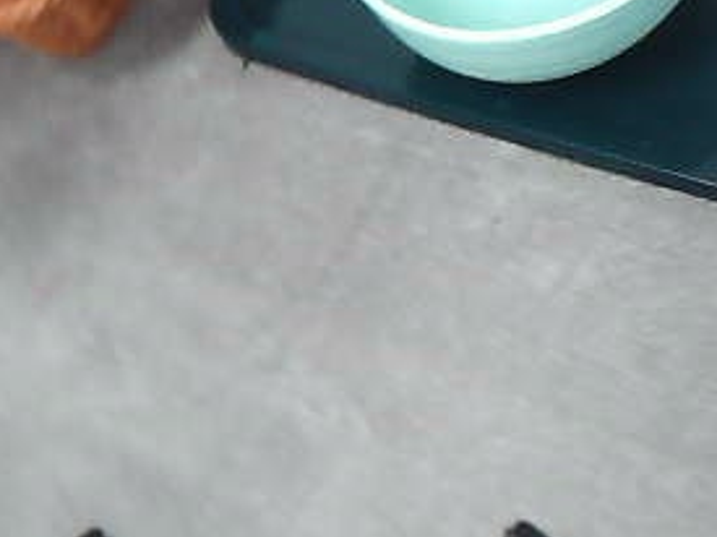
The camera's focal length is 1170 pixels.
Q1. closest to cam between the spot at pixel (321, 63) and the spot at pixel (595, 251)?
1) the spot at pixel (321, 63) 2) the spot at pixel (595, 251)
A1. 2

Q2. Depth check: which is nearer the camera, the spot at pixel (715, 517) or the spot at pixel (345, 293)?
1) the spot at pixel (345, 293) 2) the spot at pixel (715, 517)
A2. 2

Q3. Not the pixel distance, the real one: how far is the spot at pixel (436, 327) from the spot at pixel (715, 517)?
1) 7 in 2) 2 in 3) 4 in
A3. 3

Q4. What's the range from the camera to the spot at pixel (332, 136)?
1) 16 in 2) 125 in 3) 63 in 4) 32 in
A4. 1

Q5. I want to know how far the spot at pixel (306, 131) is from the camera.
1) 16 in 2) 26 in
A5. 1

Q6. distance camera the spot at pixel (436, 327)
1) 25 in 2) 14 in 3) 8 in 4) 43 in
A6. 2

